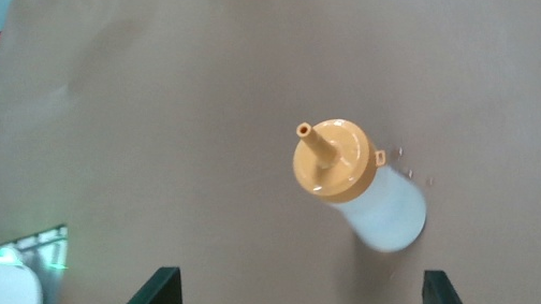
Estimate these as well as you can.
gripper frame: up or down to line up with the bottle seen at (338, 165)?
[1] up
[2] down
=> [1]
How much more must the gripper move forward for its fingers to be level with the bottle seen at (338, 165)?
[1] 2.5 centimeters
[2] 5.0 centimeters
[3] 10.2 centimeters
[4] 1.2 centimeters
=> [3]
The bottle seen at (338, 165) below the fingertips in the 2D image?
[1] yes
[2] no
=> [2]
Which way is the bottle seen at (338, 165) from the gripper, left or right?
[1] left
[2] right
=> [2]
